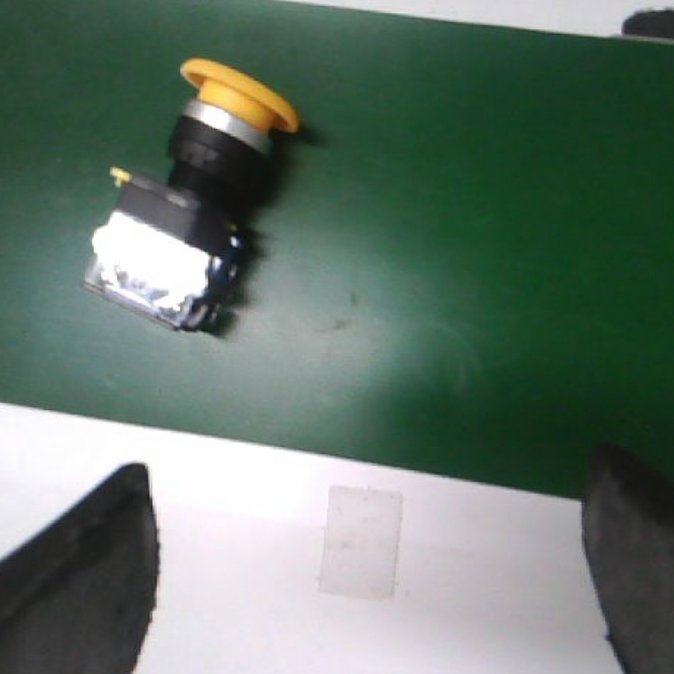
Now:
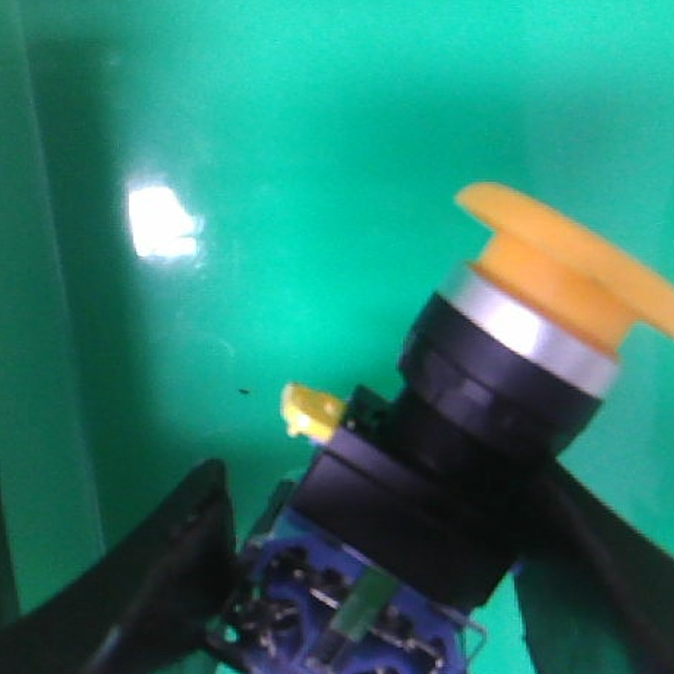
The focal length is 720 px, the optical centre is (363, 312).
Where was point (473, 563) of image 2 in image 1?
moved
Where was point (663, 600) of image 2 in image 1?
on the gripper
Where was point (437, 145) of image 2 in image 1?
out of view
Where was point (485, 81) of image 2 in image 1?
out of view
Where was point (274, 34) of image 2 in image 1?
out of view
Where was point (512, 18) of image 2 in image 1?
out of view
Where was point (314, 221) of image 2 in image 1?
out of view
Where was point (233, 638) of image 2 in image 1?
on the gripper
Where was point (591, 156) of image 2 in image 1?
out of view
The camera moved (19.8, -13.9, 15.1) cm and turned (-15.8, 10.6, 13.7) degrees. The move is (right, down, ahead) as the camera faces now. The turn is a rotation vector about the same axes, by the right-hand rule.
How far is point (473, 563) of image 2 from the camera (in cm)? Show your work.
Same point in image 1: it moved, so can't triangulate
Estimated depth ≈ 9.7 cm
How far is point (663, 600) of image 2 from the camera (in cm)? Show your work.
Same point in image 1: it moves with the camera, so can't triangulate
Estimated depth ≈ 7.2 cm
